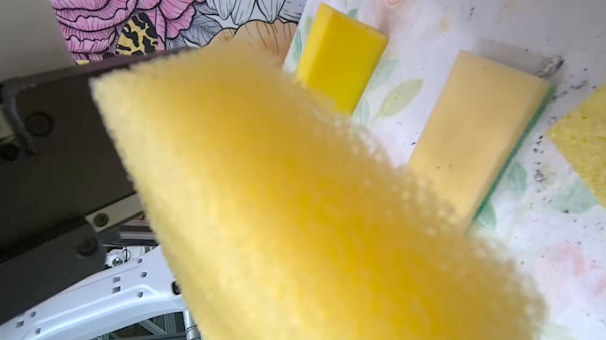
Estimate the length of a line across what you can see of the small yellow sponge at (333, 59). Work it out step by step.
Physical size ≈ 7.3 cm
Endpoints: (304, 45), (370, 77)
Size in the image = √((370 − 304)² + (77 − 45)²) = 73 px
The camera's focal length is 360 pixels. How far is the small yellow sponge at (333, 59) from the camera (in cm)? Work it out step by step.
Distance = focal length × physical size / size in the image = 360 × 7.3 / 73 = 36.0 cm
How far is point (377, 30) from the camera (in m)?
0.362
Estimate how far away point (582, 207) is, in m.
0.210
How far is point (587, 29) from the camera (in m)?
0.214
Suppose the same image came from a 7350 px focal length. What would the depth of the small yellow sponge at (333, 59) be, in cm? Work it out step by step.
Distance = focal length × physical size / size in the image = 7350 × 7.3 / 73 = 735.0 cm
